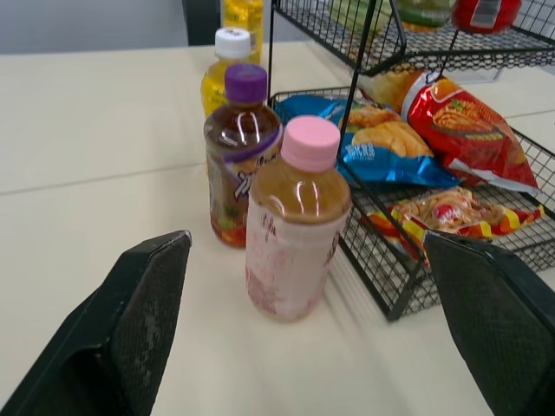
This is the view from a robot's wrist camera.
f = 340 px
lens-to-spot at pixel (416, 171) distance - 31.9 cm
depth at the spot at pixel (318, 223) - 19.0 cm
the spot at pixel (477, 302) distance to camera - 7.7 cm
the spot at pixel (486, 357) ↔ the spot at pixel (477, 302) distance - 1.2 cm
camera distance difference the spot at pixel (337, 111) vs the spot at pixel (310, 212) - 14.9 cm
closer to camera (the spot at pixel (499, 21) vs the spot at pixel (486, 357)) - the spot at pixel (486, 357)
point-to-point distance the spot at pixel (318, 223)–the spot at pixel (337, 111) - 18.4 cm
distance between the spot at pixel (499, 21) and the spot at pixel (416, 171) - 17.3 cm
